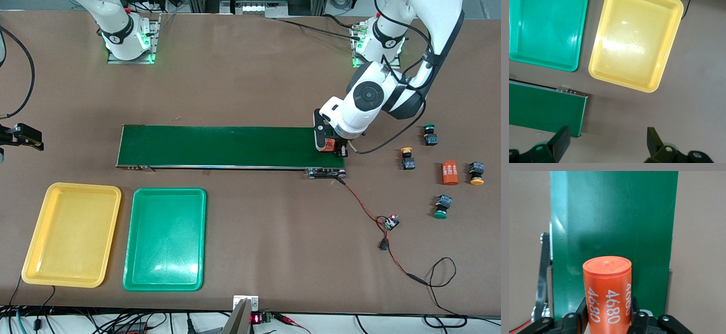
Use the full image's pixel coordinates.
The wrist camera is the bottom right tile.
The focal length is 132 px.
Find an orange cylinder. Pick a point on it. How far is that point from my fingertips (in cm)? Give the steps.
Where the fingertips would meet: at (610, 303), depth ≈ 16.4 cm
Orange cylinder: at (607, 290), depth ≈ 10.7 cm
Ahead = object depth - fingertip depth = 10.7 - 16.4 = -5.7 cm
Right of the fingertips ≈ 0.1 cm
Down from the fingertips ≈ -3.3 cm
Distance = √(ahead² + right² + down²) = √((-5.7)² + 0.1² + (-3.3)²) = 6.6 cm
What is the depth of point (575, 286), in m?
0.167
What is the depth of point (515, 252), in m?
0.221
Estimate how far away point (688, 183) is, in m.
0.228
